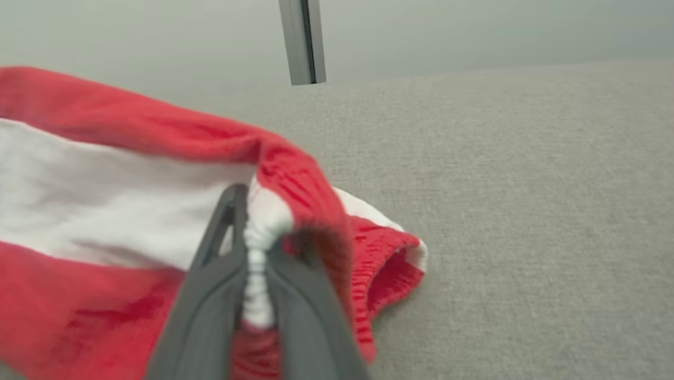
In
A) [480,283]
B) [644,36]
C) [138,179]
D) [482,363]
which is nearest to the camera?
[138,179]

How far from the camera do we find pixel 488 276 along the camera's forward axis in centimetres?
24.4

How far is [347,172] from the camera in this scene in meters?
0.325

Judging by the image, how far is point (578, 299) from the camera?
0.231m

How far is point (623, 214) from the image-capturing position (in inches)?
10.76

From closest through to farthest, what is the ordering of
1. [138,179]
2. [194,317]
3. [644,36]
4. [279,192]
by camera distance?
[194,317] → [279,192] → [138,179] → [644,36]

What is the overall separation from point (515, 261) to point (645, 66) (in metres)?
0.313

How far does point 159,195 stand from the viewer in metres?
0.119

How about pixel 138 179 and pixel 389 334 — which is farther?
pixel 389 334

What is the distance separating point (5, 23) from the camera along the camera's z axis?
757 millimetres

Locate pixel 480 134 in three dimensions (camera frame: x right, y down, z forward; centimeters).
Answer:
(10.5, -4.2, 35.7)

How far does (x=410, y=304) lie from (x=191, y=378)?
186 millimetres

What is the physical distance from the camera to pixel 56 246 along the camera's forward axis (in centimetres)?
12.1

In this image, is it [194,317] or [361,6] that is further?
[361,6]

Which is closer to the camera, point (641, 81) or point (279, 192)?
point (279, 192)

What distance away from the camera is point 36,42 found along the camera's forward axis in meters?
0.778

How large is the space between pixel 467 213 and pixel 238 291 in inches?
8.88

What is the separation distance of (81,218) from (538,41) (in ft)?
2.483

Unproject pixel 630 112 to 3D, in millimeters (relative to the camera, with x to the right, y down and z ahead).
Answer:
(216, -58, 368)

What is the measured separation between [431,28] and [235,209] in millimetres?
712

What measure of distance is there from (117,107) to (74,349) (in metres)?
0.069

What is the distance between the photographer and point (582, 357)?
210mm

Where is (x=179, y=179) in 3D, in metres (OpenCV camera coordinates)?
(-0.042, -0.003, 0.117)
